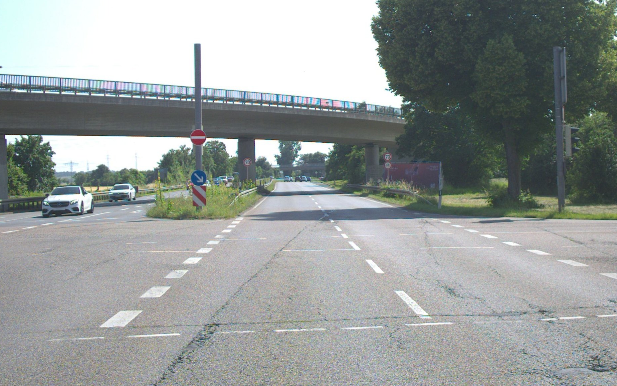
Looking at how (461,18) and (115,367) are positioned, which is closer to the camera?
(115,367)

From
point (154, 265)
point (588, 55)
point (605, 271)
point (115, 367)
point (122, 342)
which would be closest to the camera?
point (115, 367)

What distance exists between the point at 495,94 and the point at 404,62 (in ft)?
15.8

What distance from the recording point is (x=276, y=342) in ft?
34.5

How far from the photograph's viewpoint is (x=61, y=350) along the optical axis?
10076 mm

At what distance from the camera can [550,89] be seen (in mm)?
52029

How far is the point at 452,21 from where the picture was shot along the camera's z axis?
5068cm

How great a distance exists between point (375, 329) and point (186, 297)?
12.3 ft

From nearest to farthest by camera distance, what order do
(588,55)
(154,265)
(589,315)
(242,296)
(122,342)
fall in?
(122,342), (589,315), (242,296), (154,265), (588,55)

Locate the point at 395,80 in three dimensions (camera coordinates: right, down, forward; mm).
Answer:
(4292, -5519, 56536)

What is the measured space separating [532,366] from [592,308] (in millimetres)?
4151

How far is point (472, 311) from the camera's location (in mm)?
12981

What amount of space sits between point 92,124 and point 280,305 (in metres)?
64.9

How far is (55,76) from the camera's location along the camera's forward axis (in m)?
69.1

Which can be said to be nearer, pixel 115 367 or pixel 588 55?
pixel 115 367

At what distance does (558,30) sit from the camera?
49.8 meters

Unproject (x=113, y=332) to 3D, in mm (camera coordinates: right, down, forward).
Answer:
(-1920, 1358, 11257)

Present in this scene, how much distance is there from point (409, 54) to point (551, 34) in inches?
254

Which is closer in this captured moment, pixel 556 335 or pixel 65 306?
pixel 556 335

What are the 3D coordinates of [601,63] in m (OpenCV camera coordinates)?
(12.85, -5.65, 50.19)

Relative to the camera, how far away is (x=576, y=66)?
41.9 metres

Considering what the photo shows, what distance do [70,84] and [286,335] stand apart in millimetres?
62481

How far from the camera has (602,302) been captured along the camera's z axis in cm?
1372
